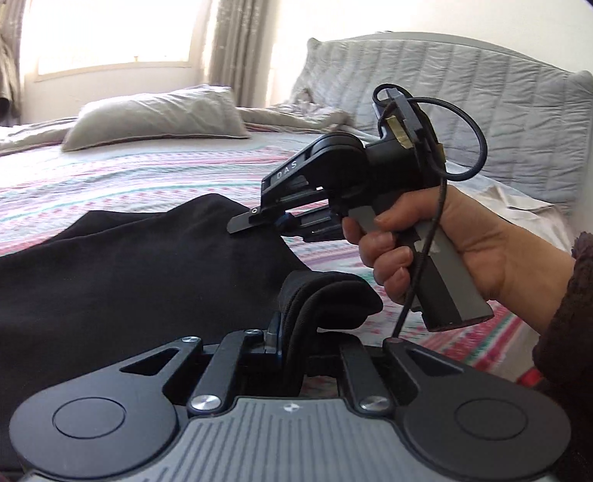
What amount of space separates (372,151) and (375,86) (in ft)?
4.145

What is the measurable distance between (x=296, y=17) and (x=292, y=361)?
238.0cm

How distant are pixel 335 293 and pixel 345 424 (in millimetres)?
55

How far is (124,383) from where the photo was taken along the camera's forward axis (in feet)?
0.195

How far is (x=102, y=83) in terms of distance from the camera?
63.49 inches

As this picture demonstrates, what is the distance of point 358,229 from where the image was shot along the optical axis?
0.637 feet

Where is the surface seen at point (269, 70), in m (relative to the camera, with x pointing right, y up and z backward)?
(-0.220, 1.422, -2.099)

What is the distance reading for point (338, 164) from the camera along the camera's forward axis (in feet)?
0.539

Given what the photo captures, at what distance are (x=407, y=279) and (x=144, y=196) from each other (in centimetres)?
34.1

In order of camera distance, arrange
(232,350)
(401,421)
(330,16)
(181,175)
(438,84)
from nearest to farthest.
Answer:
(401,421) < (232,350) < (181,175) < (438,84) < (330,16)

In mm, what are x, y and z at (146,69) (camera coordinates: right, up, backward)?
(-1198, 1407, -1788)

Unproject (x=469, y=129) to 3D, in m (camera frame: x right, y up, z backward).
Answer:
(0.627, 0.413, -0.854)

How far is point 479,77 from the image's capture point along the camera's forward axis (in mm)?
797

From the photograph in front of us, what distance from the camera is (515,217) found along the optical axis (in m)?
0.568

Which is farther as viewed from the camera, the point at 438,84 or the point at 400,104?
the point at 438,84

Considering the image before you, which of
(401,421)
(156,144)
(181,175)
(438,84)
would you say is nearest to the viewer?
(401,421)

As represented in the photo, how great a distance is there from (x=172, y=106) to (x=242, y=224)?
2.513 feet

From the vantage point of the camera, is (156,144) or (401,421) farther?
(156,144)

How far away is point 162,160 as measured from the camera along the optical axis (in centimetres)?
54.6

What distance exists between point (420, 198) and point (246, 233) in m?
0.136

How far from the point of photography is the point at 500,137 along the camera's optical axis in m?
0.761

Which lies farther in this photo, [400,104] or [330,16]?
[330,16]

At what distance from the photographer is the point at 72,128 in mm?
625
